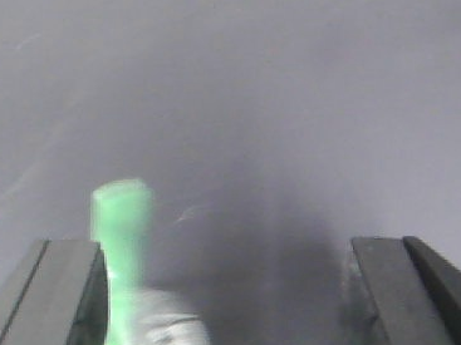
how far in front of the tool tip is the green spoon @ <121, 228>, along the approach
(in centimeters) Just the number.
9.2

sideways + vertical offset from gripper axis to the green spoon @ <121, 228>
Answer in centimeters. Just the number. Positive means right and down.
-3.6, 4.6

